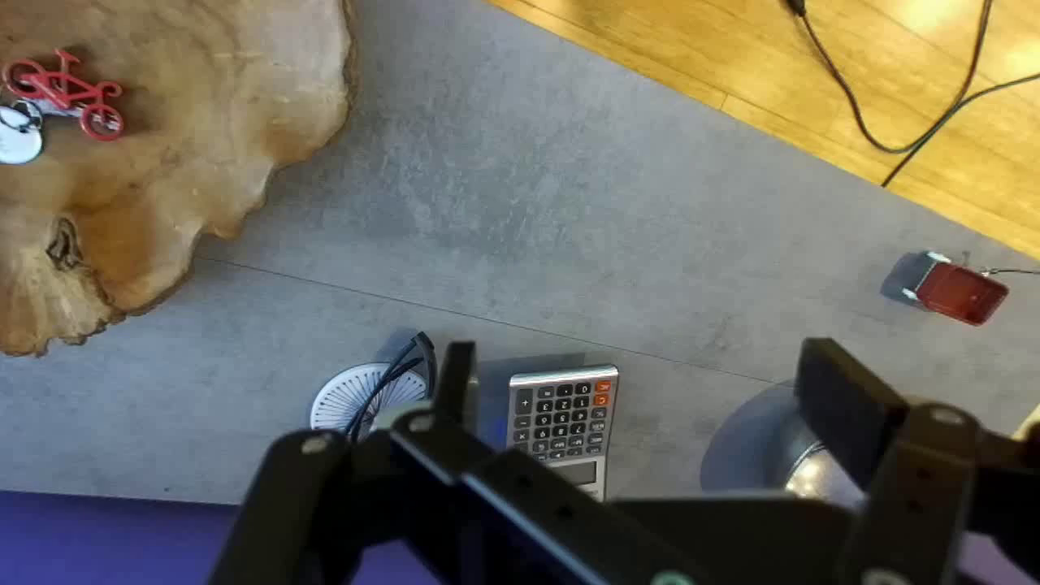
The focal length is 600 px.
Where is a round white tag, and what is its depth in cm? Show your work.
Pixel: (20, 138)
Endpoints: (21, 113), (21, 163)
Apparent size = 163 - 113 = 50 px
Physical size ≈ 2.8 cm
Depth = focal length · physical size / apparent size = 600 · 2.8 / 50 = 33.6 cm
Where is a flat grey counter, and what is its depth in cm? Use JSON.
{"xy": [520, 204], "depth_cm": 46.5}
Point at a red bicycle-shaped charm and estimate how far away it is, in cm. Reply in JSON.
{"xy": [66, 88], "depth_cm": 33.0}
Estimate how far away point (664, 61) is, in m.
1.271
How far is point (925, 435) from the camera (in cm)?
10.9
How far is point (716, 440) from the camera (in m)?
0.666
